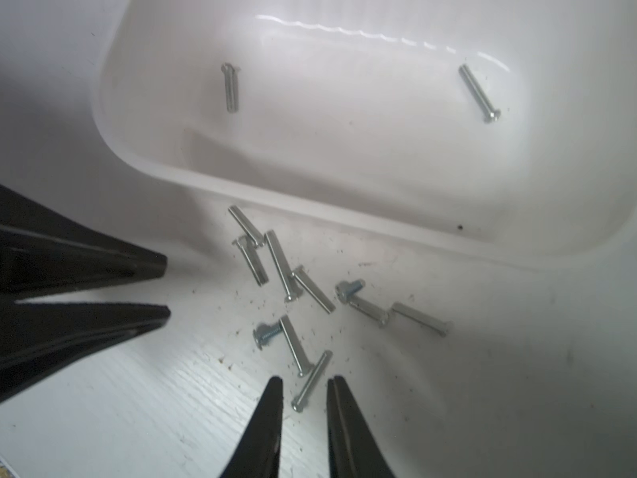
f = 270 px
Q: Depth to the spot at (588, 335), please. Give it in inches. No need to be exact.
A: 7 inches.
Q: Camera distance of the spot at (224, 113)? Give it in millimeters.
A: Approximately 188 millimeters.
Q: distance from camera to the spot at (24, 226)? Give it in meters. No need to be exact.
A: 0.08 meters.
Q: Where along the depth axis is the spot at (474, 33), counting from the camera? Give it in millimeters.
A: It's about 196 millimeters away.
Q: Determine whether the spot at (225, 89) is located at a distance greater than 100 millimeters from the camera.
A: Yes
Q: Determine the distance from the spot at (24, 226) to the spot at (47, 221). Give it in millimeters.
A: Straight line: 6 millimeters.
